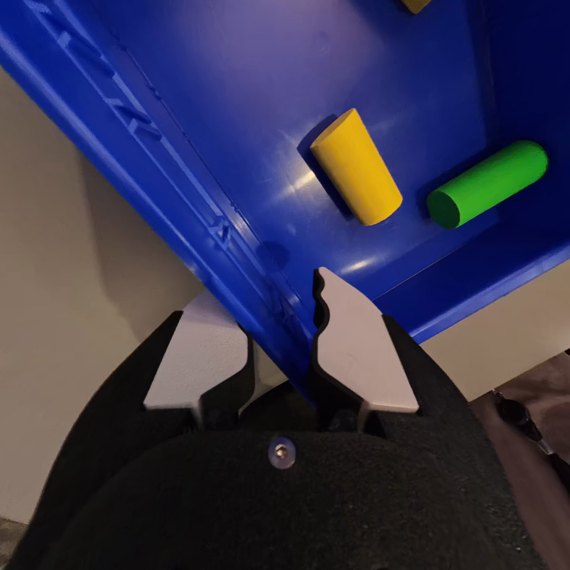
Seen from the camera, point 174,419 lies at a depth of 5.8 cm.
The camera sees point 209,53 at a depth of 12.6 cm.
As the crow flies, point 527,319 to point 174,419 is 35.3 cm.
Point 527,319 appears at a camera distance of 25.9 cm.
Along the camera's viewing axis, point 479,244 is 19.8 cm out.
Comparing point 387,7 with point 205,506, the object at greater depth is point 387,7.
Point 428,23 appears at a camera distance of 13.8 cm.
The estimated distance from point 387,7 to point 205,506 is 22.4 cm.
